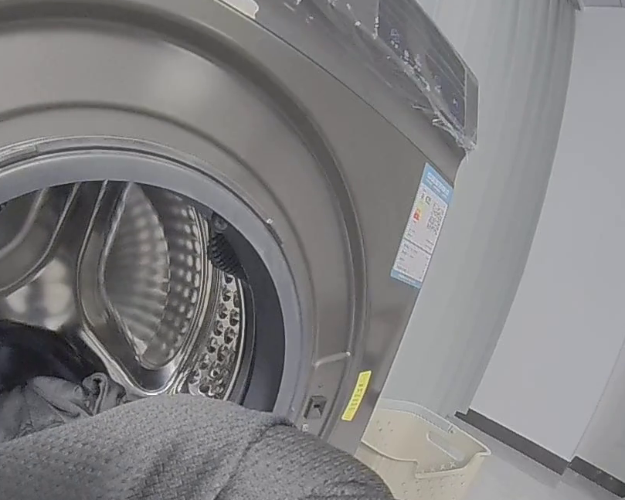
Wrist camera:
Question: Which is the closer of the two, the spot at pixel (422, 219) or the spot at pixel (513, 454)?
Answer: the spot at pixel (422, 219)

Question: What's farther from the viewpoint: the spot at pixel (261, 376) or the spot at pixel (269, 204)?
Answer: the spot at pixel (261, 376)

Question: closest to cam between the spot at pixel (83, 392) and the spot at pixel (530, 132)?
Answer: the spot at pixel (83, 392)

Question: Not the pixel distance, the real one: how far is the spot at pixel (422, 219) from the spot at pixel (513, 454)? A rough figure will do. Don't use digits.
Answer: two thousand two hundred sixty-one millimetres

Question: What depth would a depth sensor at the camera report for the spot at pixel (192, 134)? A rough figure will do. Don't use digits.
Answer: two hundred twenty-seven millimetres

